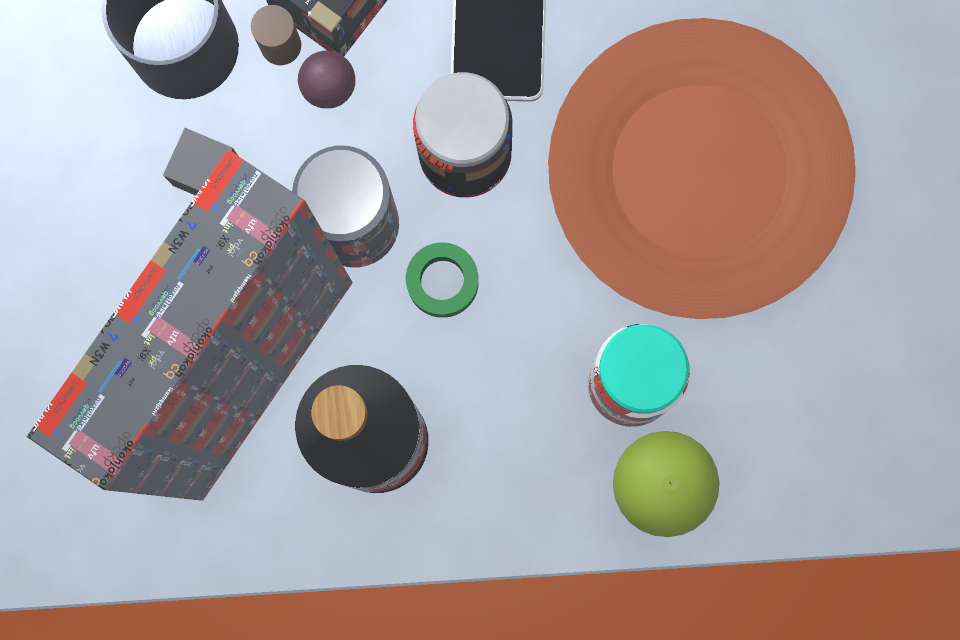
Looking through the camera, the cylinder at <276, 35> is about 1.2m away.
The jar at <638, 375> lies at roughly 1.1m from the camera.
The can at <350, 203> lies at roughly 1.1m from the camera.
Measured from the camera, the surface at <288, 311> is 1.1m away.
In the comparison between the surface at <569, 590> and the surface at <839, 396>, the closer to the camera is the surface at <839, 396>.
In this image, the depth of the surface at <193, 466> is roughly 1.1m.
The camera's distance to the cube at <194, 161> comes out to 1.2m.
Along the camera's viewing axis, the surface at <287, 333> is 1.1m out.
